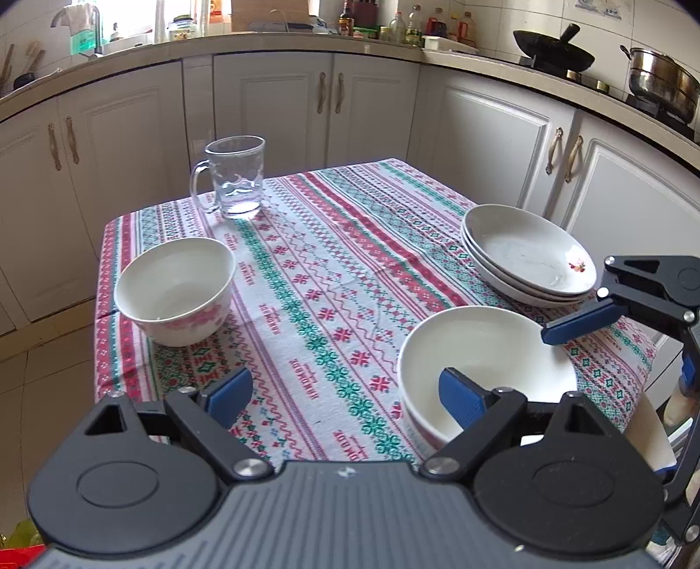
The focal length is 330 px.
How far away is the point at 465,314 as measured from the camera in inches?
8.22

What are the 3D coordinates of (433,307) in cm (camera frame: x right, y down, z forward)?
(8.5, 1.3, 30.9)

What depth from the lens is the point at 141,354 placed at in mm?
239

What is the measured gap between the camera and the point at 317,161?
3.488ft

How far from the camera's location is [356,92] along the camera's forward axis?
3.118ft

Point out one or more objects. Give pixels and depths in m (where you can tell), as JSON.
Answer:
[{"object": "glass mug", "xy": [234, 177]}, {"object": "patterned tablecloth", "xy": [333, 280], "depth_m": 0.331}, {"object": "lone floral bowl", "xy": [175, 291], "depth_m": 0.279}]

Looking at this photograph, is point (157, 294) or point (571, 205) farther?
point (571, 205)

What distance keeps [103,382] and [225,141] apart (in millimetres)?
337

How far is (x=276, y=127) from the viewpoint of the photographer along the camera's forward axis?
905mm

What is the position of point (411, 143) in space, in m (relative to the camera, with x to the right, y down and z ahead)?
(0.260, -0.608, 1.200)

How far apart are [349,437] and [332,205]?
0.333 metres

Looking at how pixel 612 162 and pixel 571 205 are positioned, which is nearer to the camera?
pixel 612 162

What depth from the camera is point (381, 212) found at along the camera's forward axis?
44.9 cm

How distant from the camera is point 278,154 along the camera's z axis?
96.9 centimetres

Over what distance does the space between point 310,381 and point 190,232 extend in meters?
0.270

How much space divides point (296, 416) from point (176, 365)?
0.110 m

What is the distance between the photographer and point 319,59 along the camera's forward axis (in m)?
0.813

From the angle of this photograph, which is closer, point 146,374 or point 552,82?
point 146,374
